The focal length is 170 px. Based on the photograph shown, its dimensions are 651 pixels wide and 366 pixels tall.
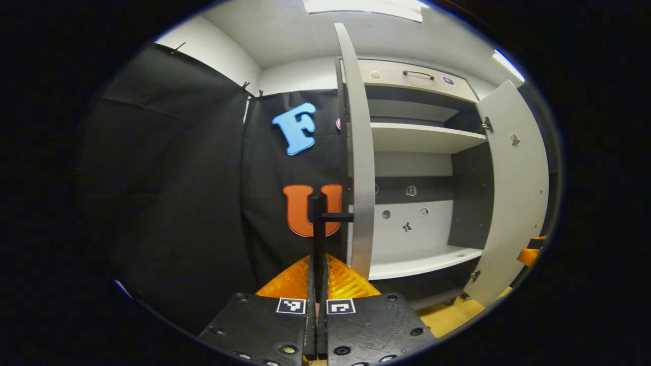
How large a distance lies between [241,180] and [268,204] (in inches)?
7.06

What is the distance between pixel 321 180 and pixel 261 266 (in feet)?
1.756

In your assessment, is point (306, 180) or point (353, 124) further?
point (306, 180)

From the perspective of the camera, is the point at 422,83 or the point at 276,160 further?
the point at 276,160

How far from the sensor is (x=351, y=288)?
0.264ft

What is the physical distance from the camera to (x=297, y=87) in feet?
2.774

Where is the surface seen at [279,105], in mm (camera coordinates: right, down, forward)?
(-208, -424, 655)

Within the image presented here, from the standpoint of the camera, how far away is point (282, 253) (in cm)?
63.4

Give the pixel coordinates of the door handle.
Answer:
(326, 217)

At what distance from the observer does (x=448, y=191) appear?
39.2 centimetres

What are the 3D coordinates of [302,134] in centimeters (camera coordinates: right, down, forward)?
(-9.0, -24.2, 64.4)

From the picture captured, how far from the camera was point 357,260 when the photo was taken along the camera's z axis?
0.423ft

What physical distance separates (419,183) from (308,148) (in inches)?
17.41

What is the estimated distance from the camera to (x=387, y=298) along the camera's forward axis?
0.062 m

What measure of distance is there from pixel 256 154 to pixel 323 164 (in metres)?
0.301

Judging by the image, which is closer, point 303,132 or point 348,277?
point 348,277

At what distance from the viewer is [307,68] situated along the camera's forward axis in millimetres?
852

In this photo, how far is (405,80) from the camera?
0.785ft
